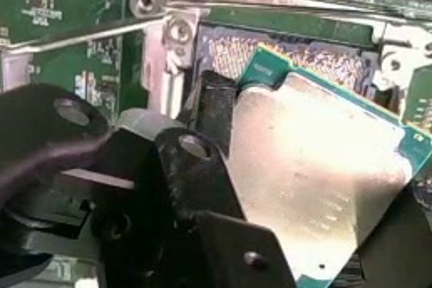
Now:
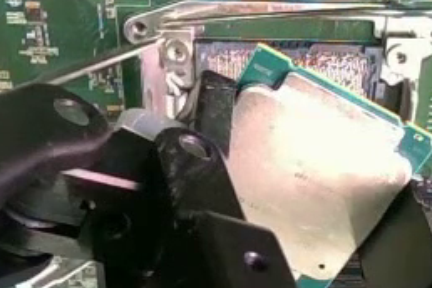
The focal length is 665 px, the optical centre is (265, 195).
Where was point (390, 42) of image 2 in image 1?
[386, 49]
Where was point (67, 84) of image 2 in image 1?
[65, 50]
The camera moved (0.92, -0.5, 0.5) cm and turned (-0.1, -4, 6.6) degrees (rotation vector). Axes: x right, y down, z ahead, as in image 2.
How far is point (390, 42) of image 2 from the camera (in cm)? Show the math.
In image 1: (386, 49)
Lens distortion: small
Corrected for the turn = (386, 49) rotated by (0.1, 4, -6.6) degrees = (417, 30)
Shift in x = 417 - 390 = 27 px
Pixels from centre = 417 - 265 = 152 px
Depth = (focal length · move right - pixels from centre · move ahead) / shift = (665 · 0.92 - 152 · 0.5) / 27 = (611.8 - 76) / 27 = 535.8 / 27 = 19.8 cm
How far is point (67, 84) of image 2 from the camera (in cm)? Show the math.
In image 1: (65, 50)
Lens distortion: small
Corrected for the turn = (65, 50) rotated by (0.1, 4, -6.6) degrees = (100, 72)
Shift in x = 100 - 67 = 33 px
Pixels from centre = 100 - 265 = -165 px
Depth = (focal length · move right - pixels from centre · move ahead) / shift = (665 · 0.92 - (-165) · 0.5) / 33 = (611.8 - (-82.5)) / 33 = 694.3 / 33 = 21.0 cm
